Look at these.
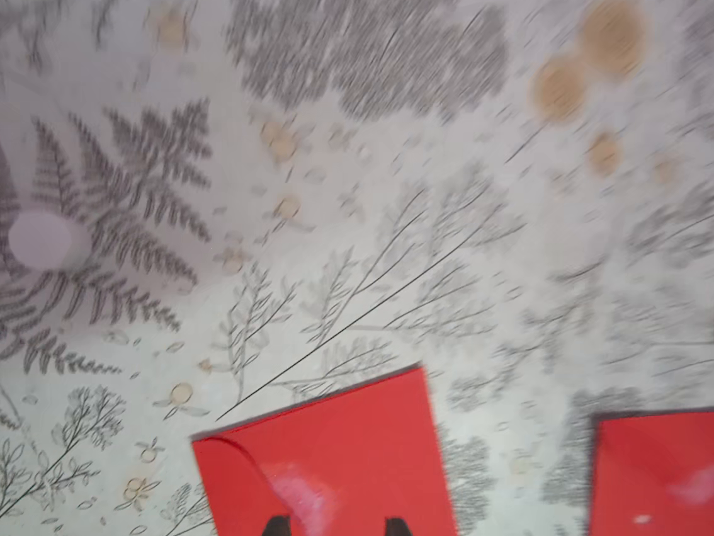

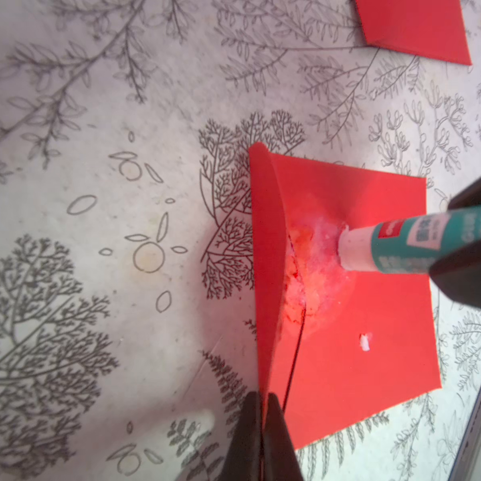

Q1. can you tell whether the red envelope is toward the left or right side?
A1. Right

